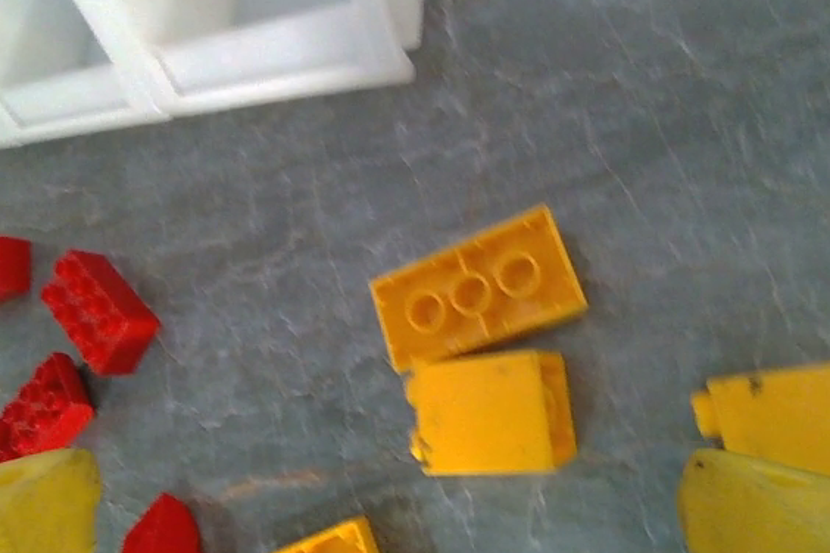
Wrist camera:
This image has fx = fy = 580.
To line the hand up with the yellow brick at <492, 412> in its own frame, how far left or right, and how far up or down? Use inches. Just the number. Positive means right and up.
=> [1.1, -1.4]
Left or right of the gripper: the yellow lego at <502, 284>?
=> right
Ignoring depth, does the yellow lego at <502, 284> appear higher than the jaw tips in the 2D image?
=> yes
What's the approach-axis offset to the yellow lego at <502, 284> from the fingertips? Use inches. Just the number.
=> 3.3
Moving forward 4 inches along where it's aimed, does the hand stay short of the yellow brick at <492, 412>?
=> no
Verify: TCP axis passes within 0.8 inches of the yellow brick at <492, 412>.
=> no
